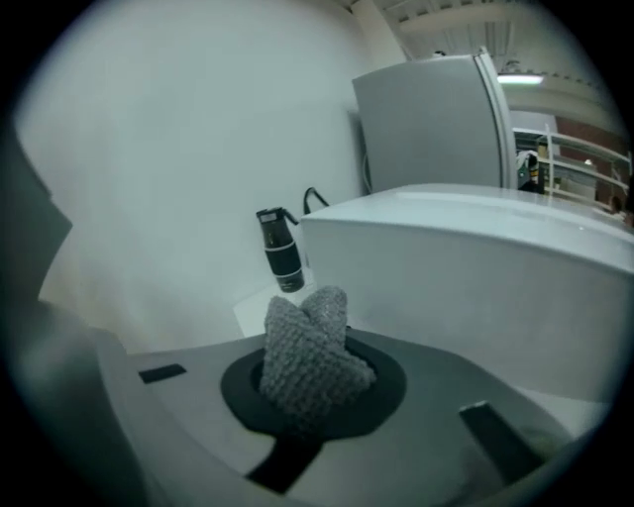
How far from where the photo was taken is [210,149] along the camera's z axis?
1.038ft

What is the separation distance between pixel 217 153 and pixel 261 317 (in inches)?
18.69

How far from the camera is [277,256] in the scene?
0.39 meters

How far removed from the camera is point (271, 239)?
1.270 feet

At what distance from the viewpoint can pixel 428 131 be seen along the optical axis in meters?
0.38

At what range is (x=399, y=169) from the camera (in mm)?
516

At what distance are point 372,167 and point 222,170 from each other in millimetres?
577

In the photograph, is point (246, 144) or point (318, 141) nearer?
point (246, 144)

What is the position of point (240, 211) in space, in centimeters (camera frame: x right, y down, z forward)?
(-22.7, -11.7, 40.3)

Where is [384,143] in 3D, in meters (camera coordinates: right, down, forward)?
(0.276, -0.443, 0.504)

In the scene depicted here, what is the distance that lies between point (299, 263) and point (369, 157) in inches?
21.36

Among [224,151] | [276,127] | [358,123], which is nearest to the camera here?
[224,151]

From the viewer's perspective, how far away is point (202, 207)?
1.107 ft

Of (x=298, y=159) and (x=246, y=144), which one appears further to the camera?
(x=298, y=159)

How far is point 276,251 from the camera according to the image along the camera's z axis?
0.39 meters

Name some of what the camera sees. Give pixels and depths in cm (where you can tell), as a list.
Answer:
- cloth (305, 350)
- black flask (281, 252): 39.1 cm

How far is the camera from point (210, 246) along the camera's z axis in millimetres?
366

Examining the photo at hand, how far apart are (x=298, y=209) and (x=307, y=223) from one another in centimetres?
41.8
